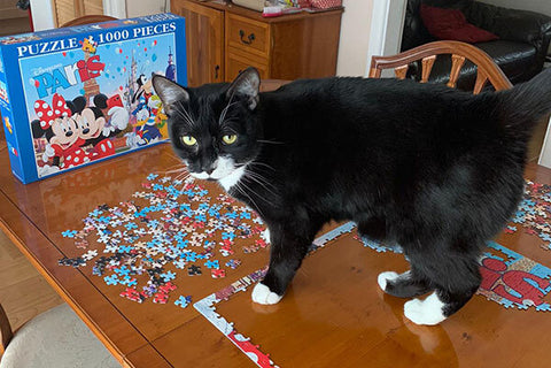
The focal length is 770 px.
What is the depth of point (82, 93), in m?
2.030
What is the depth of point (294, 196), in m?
1.714
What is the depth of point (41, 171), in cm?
206.6
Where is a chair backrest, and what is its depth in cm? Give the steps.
Pixel: (456, 63)
Edge pixels: (372, 58), (502, 70)
Apparent size = sqrt((502 - 372)**2 + (70 - 58)**2) = 131 px
Physical size ~ 39.0 cm
Distance from the camera = focal length * physical size / apparent size = 770 * 39.0 / 131 = 229.2 cm
